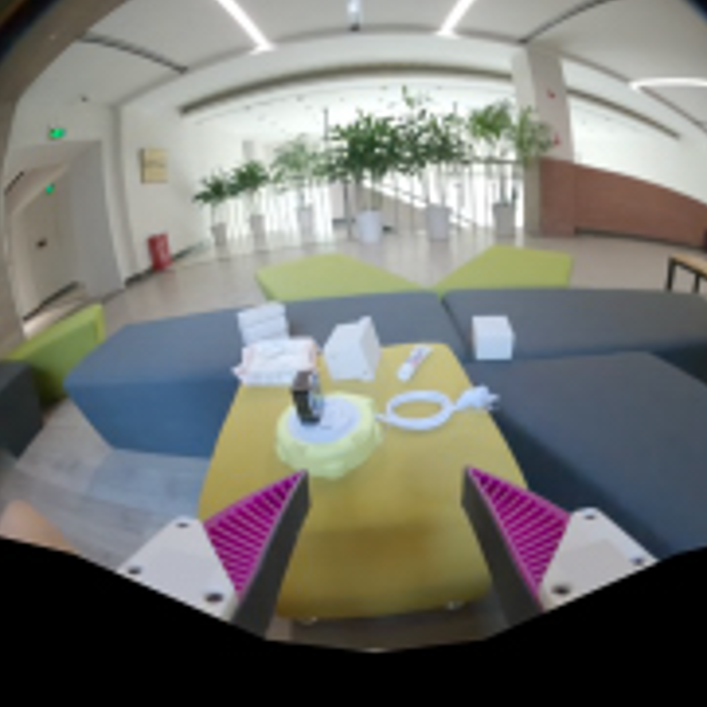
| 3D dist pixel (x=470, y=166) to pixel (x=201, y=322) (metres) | 4.50 |
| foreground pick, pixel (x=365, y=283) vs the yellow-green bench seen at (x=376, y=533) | yellow-green bench seen at (x=376, y=533) |
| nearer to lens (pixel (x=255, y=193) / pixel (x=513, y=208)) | pixel (x=513, y=208) |
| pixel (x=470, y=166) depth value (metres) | 4.11 |
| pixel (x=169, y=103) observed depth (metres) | 3.94 |
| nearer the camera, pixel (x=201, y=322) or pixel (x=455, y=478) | pixel (x=455, y=478) |
